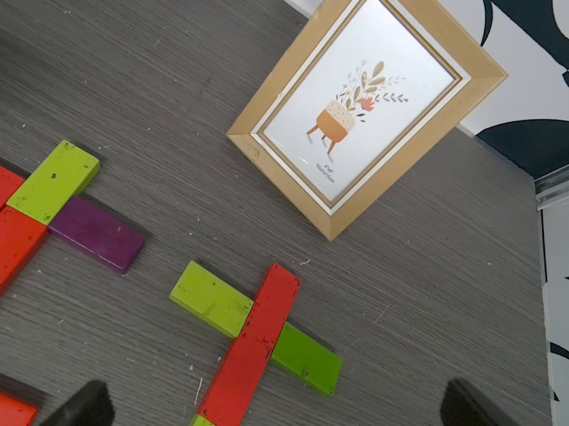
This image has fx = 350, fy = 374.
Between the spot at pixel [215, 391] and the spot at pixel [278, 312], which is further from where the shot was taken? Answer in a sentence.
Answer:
Of the spot at pixel [278, 312] and the spot at pixel [215, 391], the camera is farther from the spot at pixel [278, 312].
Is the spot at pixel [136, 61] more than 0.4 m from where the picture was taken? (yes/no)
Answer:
no
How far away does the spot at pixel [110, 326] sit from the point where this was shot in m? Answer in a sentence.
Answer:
The estimated depth of the spot at pixel [110, 326] from the camera is 0.247 m.
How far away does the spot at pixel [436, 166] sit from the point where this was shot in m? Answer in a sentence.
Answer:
From where the picture was taken, the spot at pixel [436, 166] is about 0.465 m away.
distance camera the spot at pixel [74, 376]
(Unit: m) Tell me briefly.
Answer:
The spot at pixel [74, 376] sits 0.229 m from the camera.
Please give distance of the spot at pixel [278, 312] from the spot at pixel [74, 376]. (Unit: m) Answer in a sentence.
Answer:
The direct distance between the spot at pixel [278, 312] and the spot at pixel [74, 376] works out to 0.146 m.
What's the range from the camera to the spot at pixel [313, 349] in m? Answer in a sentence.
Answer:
In this image, the depth of the spot at pixel [313, 349] is roughly 0.286 m.
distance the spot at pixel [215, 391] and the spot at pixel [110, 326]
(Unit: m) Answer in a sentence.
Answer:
Going straight from the spot at pixel [215, 391] to the spot at pixel [110, 326] covers 0.086 m.
